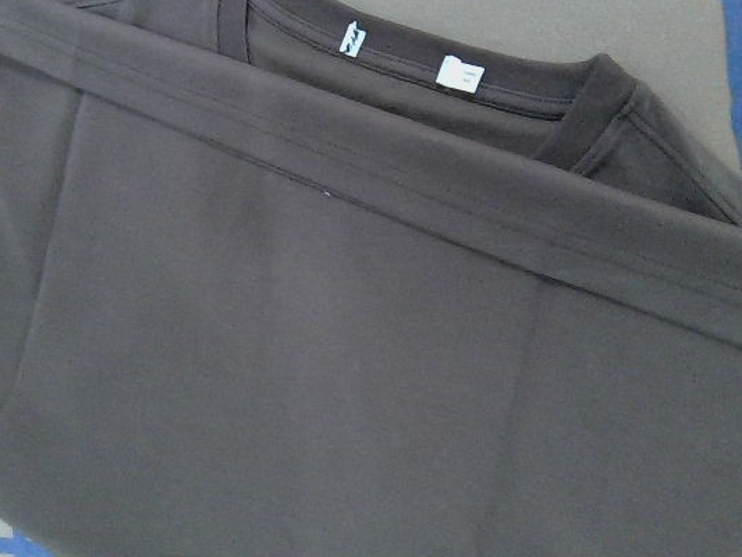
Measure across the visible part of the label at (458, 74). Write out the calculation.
Actual span ~ 1.8 cm
Edge pixels: (440, 67), (477, 82)
Span in pixels = sqrt((477 - 440)**2 + (82 - 67)**2) = 40 px
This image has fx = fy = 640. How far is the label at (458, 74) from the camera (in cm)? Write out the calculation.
Distance from the camera = focal length * actual span / span in pixels = 640 * 1.8 / 40 = 28.8 cm
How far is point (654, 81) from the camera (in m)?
0.27
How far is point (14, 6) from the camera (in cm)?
36.1
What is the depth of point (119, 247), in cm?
34.9
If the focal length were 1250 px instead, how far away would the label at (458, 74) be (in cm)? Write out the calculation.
Distance from the camera = focal length * actual span / span in pixels = 1250 * 1.8 / 40 = 56.2 cm
